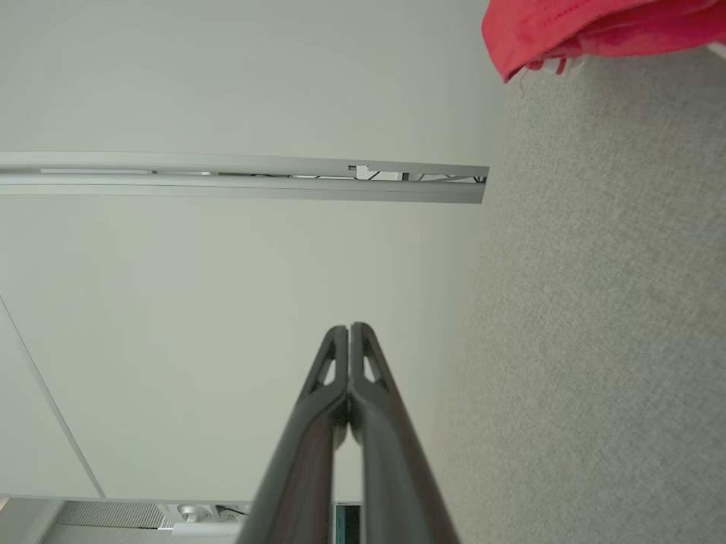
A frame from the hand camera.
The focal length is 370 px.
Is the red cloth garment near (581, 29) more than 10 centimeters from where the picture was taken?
yes
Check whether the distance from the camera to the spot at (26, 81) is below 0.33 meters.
no
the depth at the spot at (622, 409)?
approximately 17.9 centimeters
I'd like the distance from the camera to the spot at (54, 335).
approximately 82.3 centimeters
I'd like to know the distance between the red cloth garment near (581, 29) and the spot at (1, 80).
approximately 86.6 centimeters
